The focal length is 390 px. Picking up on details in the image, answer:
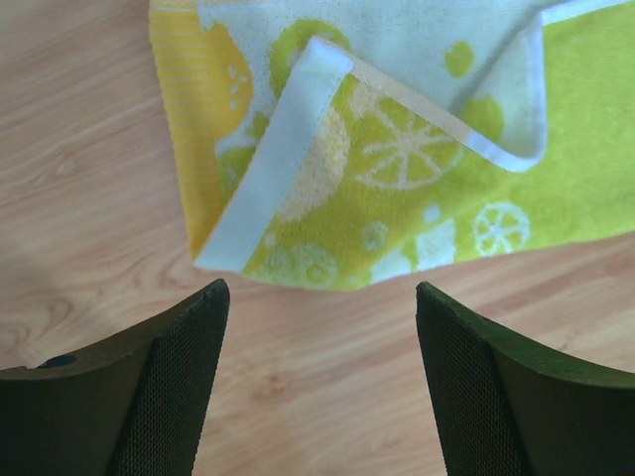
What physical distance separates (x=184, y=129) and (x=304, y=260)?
8.2cm

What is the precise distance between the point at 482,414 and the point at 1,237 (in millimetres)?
214

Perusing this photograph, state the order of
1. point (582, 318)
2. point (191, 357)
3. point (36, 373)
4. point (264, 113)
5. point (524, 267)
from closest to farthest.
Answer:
point (36, 373) → point (191, 357) → point (264, 113) → point (524, 267) → point (582, 318)

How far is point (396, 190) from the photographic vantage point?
0.19m

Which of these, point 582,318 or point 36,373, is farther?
point 582,318

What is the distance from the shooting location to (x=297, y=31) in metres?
0.15

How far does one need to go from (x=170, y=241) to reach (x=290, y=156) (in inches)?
2.94

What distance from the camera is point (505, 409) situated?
76 mm

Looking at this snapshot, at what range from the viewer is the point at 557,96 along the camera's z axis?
0.581 feet

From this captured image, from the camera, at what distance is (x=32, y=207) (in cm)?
17.6

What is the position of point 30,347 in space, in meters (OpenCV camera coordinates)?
(-0.163, 0.059, 0.212)

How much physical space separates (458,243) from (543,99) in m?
0.08

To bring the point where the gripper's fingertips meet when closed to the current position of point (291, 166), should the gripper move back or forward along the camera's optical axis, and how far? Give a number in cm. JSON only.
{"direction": "forward", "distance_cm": 2.7}

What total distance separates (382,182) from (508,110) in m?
0.06

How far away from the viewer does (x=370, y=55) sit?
160mm

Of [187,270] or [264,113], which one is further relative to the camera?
[187,270]

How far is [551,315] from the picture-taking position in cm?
24.9

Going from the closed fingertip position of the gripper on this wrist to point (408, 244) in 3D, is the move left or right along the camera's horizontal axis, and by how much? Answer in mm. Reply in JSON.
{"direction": "right", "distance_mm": 44}

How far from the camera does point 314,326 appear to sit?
0.752ft

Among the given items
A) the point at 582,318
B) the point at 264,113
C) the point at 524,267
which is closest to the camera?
the point at 264,113

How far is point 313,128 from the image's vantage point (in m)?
0.17

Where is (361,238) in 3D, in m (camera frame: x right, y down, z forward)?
(0.018, -0.001, 0.191)

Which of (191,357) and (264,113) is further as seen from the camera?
(264,113)

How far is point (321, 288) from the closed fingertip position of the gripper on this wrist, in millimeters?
51

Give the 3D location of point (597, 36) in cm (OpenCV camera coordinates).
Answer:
(12.1, -9.0, 16.9)

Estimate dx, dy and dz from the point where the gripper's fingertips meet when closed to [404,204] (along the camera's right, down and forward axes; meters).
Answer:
(0.040, -0.038, 0.038)

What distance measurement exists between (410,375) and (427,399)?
3.0 cm
